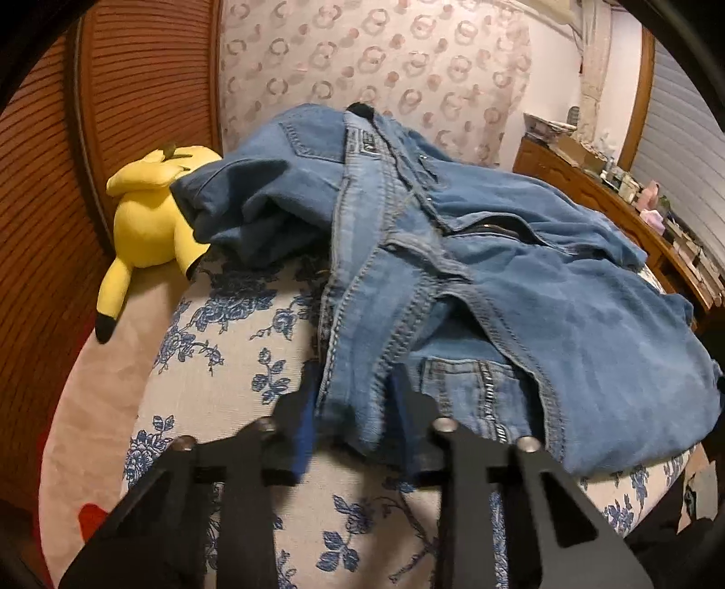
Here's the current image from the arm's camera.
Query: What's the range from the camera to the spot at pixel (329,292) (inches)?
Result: 4.9 in
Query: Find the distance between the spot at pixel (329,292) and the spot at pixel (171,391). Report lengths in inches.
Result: 3.6 in
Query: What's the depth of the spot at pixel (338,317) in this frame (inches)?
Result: 4.5 in
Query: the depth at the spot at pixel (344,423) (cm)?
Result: 10.1 cm
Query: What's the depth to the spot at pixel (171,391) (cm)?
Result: 10.8 cm
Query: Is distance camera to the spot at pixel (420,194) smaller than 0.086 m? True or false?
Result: false
